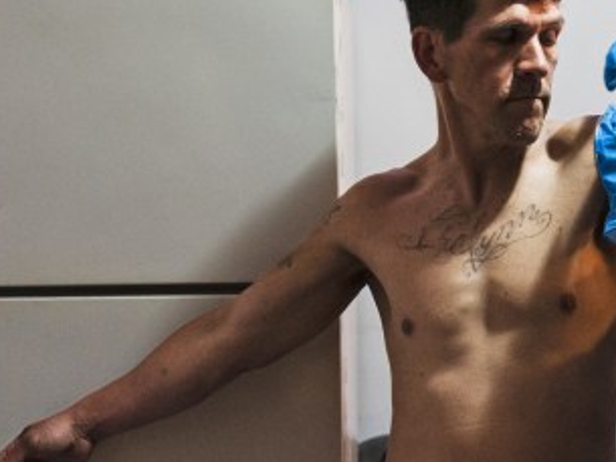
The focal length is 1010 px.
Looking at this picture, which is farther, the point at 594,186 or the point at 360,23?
the point at 360,23

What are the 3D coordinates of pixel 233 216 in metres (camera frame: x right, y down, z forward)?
(-0.11, -0.02, 1.60)

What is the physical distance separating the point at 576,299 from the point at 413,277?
0.25 m

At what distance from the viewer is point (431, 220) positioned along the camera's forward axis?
60.9 inches

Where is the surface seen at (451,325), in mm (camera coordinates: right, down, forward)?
(214, 141, 1487)

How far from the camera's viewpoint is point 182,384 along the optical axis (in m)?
1.57

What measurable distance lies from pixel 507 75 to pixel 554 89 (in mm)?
1006

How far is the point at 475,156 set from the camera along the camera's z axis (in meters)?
1.53

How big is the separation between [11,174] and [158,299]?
0.29 m

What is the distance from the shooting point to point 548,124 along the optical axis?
1.63m

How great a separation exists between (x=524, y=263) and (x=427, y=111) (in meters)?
0.98

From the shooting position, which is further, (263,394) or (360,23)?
(360,23)

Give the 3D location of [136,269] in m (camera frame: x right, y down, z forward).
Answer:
(-0.26, 0.06, 1.63)

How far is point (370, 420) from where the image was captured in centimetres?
253

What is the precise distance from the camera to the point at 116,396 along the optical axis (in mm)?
1603

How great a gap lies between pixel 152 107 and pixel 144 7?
0.15 meters

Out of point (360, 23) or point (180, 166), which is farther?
point (360, 23)

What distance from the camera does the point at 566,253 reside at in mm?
1460

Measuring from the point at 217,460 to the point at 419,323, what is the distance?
1.36ft

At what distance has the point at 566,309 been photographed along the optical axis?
1.45m

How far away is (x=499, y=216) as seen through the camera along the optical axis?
1.51 m
